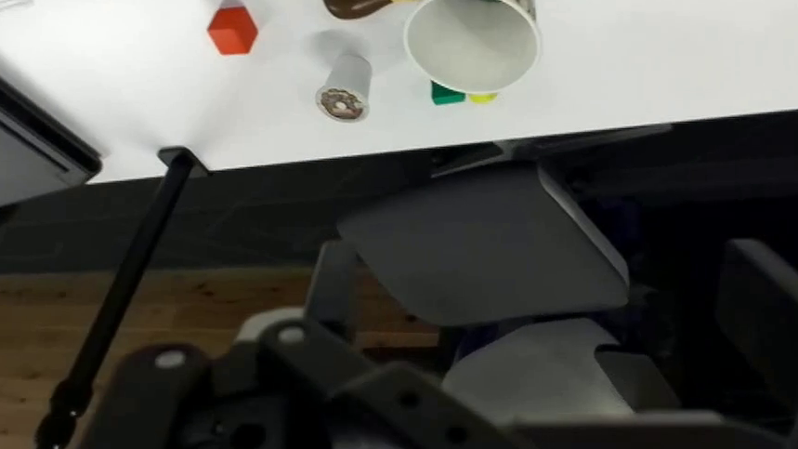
Which of these is tinier in real life, the red cube at <232, 26> or the cup? the red cube
In the wrist camera's frame, what's the left/right, up/down and forward/back translation from the cup at <471, 33> to the red cube at <232, 26>? Answer in cm. 19.6 cm to the left, then 2.8 cm up, then 10.6 cm forward
